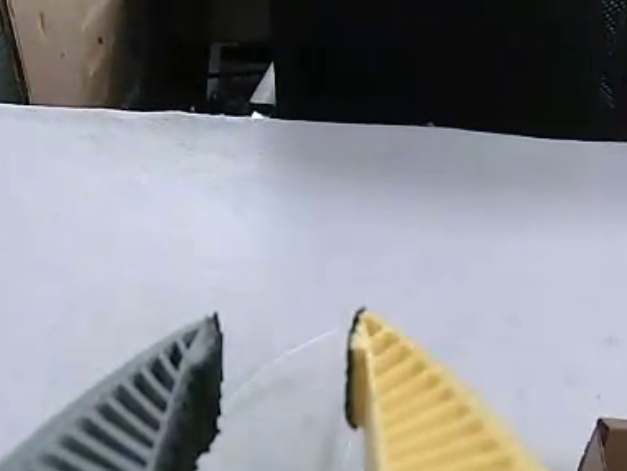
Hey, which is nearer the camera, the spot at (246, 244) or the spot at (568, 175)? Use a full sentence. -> Measured from the camera, the closer of the spot at (246, 244) and the spot at (568, 175) is the spot at (246, 244).
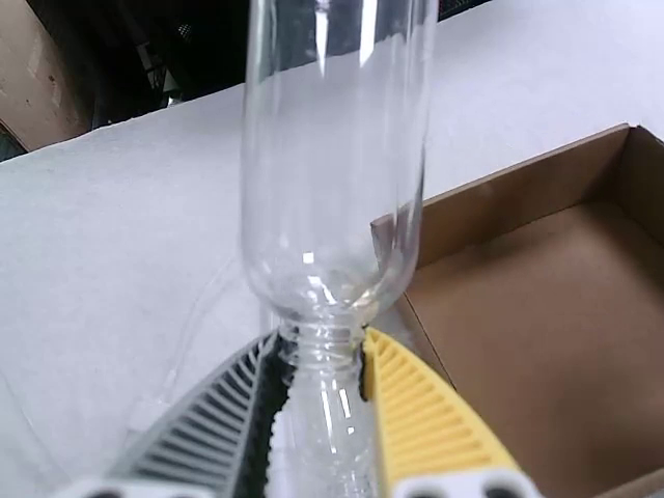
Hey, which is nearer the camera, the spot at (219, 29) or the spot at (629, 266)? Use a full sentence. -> Measured from the camera, the closer of the spot at (219, 29) and the spot at (629, 266) is the spot at (629, 266).
